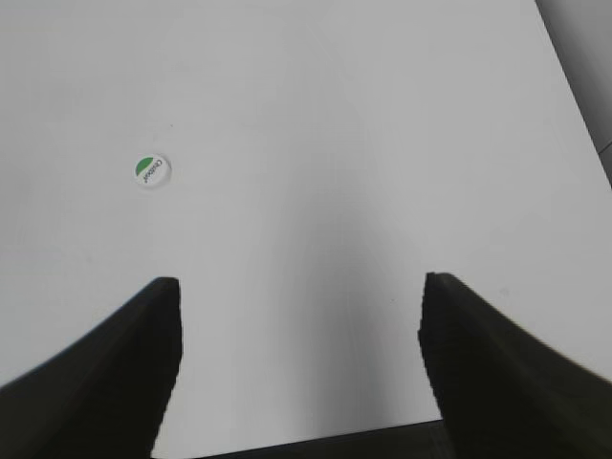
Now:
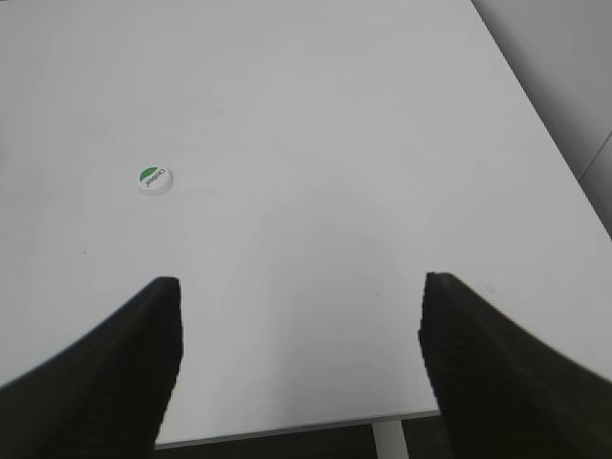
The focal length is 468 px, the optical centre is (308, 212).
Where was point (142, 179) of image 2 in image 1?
[138, 172]
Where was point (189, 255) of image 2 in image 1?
[195, 261]
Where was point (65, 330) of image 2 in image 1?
hidden
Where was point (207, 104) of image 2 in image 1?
[200, 72]
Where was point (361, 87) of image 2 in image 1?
[371, 48]
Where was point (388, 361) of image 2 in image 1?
[394, 374]
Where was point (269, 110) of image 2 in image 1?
[268, 80]
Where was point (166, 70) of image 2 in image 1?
[149, 24]
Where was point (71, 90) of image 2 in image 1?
[44, 53]
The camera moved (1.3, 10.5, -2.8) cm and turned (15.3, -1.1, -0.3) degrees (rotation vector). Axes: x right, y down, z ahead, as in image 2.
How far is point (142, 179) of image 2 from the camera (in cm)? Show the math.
Same point in image 1: (138, 172)
Lens distortion: small
With the camera's turn undone = (138, 172) rotated by (-15.3, 1.1, 0.3) degrees = (146, 297)
Disparity in y = 297 − 179 = 118 px
Pixels from centre = 297 − 212 = 85 px
Depth = (focal length × move down − pixels from centre × move ahead) ÷ disparity = (468 × 10.5 − 85 × (-2.8)) ÷ 118 = (4914 − (-238)) ÷ 118 = 5152 ÷ 118 = 43.7 cm
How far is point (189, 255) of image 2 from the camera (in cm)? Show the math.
Same point in image 1: (195, 261)
Lens distortion: small
With the camera's turn undone = (195, 261) rotated by (-15.3, 1.1, 0.3) degrees = (197, 393)
Disparity in y = 393 − 255 = 138 px
Pixels from centre = 393 − 212 = 181 px
Depth = (focal length × move down − pixels from centre × move ahead) ÷ disparity = (468 × 10.5 − 181 × (-2.8)) ÷ 138 = (4914 − (-506.8)) ÷ 138 = 5420.8 ÷ 138 = 39.3 cm
